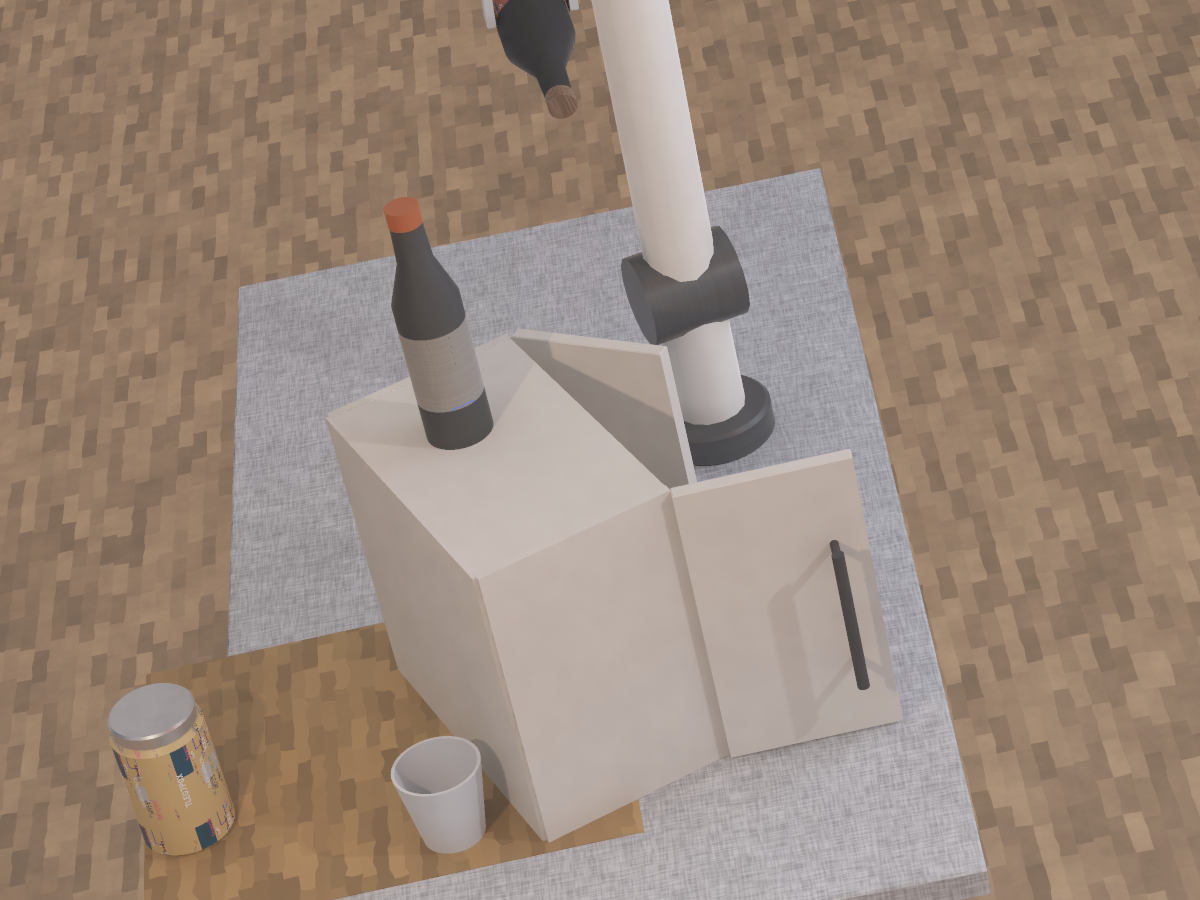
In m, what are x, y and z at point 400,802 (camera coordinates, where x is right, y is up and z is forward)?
(-0.177, -0.314, 3.224)

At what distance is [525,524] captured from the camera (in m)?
3.031

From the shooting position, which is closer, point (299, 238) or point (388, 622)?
point (388, 622)

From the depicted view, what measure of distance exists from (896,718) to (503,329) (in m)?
0.841

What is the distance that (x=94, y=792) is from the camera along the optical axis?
4.758 metres

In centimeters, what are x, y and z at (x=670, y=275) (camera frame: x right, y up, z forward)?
(6.7, 16.7, 345.8)

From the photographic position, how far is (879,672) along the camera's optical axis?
3.145m

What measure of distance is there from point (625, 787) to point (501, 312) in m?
0.853

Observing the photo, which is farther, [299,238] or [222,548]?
[299,238]

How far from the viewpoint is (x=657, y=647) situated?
10.164 ft

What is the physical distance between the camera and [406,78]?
6.225 meters

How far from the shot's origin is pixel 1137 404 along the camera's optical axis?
5.014m

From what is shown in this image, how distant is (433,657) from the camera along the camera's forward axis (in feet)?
10.602

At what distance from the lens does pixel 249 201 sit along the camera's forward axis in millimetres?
5979

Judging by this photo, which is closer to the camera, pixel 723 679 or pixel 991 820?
pixel 723 679

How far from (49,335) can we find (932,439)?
4.990ft

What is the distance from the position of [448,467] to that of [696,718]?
1.010ft
